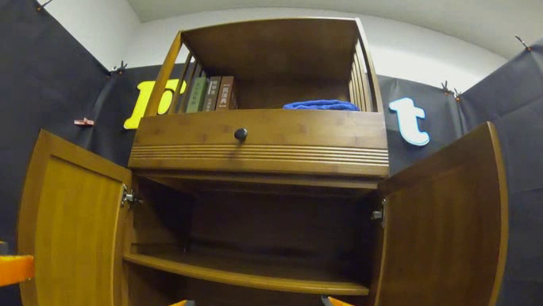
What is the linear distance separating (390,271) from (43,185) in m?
0.589

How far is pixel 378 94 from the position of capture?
0.551m

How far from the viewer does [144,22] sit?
7.274ft

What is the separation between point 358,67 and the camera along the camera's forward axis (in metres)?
0.783

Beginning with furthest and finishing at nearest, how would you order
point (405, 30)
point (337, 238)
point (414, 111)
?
point (405, 30), point (414, 111), point (337, 238)

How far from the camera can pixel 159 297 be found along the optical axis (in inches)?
23.11

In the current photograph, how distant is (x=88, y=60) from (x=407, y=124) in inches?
63.23

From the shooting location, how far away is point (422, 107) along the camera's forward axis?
1.177 m

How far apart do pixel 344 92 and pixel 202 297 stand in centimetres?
107.6

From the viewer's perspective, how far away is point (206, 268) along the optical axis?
20.62 inches

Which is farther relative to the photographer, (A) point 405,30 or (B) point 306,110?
(A) point 405,30

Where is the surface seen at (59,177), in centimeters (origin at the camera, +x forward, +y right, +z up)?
(32.1, -35.6, -3.1)

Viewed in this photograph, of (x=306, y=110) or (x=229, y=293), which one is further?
(x=229, y=293)

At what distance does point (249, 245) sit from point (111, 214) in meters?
0.475

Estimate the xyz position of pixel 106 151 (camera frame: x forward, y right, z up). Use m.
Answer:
(1.011, -0.759, 0.035)

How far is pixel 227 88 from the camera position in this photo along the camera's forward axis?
2.899ft

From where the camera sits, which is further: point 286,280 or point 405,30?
point 405,30

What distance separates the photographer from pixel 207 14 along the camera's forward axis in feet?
7.028

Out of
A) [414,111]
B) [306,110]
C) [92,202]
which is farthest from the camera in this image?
[414,111]

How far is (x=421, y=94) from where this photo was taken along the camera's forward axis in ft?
4.003

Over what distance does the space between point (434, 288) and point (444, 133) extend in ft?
3.868

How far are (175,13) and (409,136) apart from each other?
2483 mm

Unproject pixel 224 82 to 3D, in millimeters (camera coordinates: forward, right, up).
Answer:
(898, -168, 299)
